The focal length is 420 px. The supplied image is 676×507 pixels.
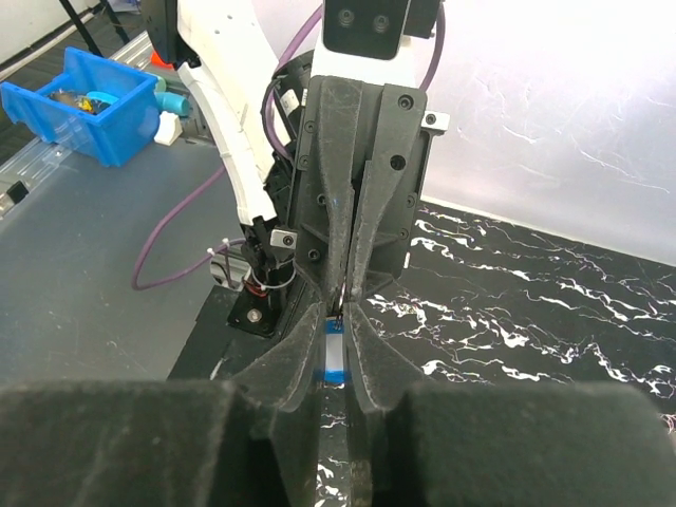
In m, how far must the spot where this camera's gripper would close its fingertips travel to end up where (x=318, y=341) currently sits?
0.044

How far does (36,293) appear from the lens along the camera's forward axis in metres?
0.590

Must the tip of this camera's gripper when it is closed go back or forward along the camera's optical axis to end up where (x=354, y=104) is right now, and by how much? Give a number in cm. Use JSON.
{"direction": "forward", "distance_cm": 5.2}

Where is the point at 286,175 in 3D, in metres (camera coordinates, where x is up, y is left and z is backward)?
(0.071, 0.045, -0.360)

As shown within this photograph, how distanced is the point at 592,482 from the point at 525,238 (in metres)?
0.771

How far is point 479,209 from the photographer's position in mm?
815

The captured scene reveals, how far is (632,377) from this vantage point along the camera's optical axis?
0.586 metres

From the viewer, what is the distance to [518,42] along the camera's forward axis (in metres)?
0.572

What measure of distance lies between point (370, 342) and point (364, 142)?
0.415 ft

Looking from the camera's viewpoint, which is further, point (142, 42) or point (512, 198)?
point (142, 42)

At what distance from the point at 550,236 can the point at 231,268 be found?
1.823 ft

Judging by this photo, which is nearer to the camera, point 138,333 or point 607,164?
point 138,333

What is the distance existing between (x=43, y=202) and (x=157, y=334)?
34.2cm

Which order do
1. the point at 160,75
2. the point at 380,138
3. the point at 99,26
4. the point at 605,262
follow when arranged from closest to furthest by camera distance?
the point at 380,138 → the point at 605,262 → the point at 160,75 → the point at 99,26

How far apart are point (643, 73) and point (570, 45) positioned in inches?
4.16

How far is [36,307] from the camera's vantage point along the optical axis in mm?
576

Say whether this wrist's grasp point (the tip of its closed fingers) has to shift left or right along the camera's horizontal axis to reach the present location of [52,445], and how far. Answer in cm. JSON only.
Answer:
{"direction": "left", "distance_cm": 1.9}

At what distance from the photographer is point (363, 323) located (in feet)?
0.392

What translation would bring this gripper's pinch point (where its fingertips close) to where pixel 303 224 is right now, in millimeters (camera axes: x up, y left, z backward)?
(37, 17, -66)

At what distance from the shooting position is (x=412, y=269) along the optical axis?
26.35 inches

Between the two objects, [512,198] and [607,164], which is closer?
[607,164]

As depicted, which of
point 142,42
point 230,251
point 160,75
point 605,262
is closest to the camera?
point 230,251

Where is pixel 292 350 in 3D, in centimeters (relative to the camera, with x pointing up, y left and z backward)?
(-2.2, 1.1, -9.7)

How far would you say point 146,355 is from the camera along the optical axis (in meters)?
0.548

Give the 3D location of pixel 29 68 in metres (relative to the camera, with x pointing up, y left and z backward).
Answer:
(0.999, 1.632, -2.159)

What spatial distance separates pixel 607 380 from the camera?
0.581m

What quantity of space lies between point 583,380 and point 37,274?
80.7 cm
